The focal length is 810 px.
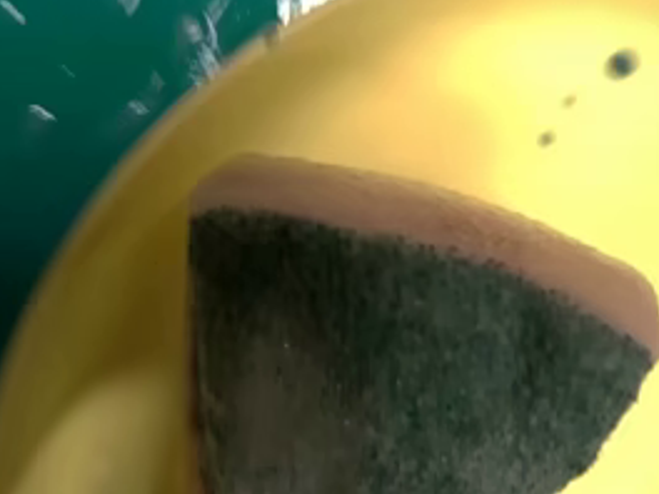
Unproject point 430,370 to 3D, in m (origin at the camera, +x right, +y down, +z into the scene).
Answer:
(0.012, 0.014, 0.093)

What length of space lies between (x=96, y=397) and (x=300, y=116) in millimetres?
54

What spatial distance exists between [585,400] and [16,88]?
0.293 ft

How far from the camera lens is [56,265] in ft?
0.40

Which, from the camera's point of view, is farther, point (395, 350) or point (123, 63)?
point (123, 63)

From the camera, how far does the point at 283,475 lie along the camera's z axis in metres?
0.10

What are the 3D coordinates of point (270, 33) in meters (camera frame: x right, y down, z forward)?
(-0.009, -0.032, 0.125)

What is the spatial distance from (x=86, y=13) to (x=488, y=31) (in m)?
0.06

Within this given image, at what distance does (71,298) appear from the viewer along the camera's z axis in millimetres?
123

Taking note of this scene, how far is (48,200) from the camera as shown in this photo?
12.2cm

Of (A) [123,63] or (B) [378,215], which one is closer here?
(B) [378,215]

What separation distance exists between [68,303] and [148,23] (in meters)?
0.04

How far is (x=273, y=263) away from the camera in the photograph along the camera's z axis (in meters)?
0.09

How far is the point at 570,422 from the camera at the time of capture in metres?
0.10

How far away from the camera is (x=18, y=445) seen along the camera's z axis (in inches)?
4.88

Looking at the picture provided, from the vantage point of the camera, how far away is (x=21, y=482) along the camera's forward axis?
125mm

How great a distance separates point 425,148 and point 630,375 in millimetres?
51

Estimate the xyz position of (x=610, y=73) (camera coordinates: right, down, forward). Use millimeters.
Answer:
(46, -28, 135)

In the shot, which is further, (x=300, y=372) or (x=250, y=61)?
(x=250, y=61)

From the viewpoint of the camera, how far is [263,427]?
0.10 meters

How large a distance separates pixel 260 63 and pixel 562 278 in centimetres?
5.7
